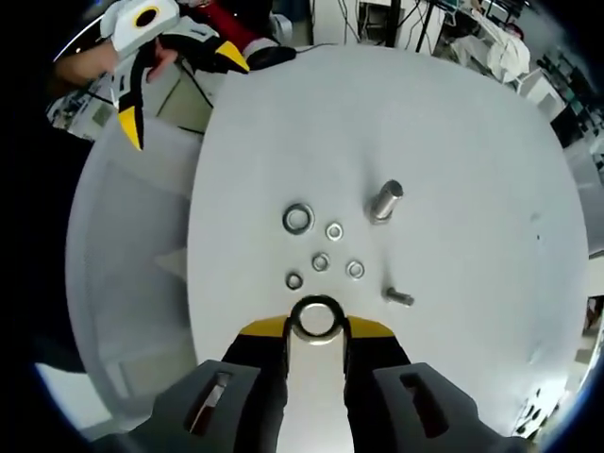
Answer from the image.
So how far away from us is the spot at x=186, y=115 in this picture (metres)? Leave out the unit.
1.297
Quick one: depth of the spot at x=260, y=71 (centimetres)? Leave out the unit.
29.7
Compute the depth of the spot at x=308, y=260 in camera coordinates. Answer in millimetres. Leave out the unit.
212
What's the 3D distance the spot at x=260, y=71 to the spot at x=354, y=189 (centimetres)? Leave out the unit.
31.5
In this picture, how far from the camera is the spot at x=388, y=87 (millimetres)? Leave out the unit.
261
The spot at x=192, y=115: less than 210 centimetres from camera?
yes
